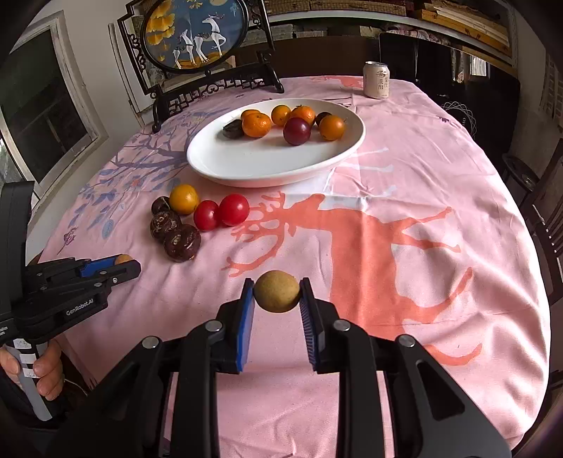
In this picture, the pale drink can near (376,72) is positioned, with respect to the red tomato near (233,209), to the right.
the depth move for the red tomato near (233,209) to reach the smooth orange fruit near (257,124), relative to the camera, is farther
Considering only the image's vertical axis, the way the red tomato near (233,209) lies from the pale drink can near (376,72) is down.
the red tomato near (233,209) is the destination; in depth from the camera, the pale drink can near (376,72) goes closer
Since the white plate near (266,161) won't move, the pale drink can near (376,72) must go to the left in the image to meet it.
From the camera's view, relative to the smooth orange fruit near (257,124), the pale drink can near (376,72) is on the right.
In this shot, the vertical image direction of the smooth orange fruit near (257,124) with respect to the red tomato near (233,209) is up.
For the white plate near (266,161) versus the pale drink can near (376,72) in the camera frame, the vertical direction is down.
